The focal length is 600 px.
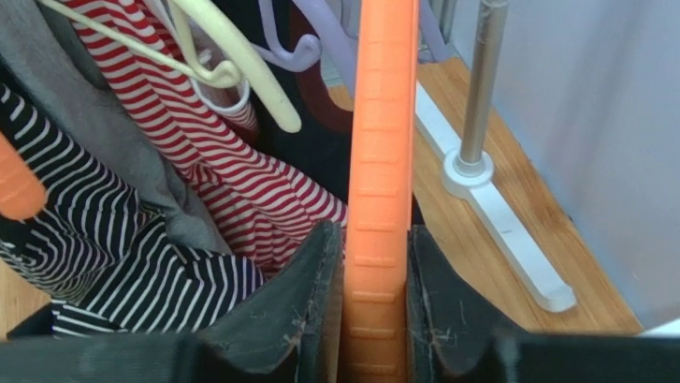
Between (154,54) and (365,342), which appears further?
(154,54)

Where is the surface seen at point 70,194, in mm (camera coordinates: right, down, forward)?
(-158, 1, 364)

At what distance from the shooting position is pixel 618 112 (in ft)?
1.792

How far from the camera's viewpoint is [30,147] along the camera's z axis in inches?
13.05

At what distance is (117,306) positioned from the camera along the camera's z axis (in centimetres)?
45.2

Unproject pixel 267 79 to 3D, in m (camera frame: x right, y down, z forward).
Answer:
(-0.030, -0.048, 0.258)

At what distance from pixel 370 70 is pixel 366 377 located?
0.183ft

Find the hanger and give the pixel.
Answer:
(383, 114)

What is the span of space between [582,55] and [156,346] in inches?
23.99

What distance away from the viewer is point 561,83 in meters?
0.617

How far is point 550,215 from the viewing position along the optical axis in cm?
66.3

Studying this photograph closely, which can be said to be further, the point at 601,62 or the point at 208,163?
the point at 601,62

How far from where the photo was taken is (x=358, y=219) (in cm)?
10.8

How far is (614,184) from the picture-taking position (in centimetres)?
58.1

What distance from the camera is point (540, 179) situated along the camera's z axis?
694 mm

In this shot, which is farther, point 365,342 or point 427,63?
point 427,63

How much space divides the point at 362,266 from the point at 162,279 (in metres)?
0.370

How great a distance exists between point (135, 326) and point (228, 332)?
406 mm
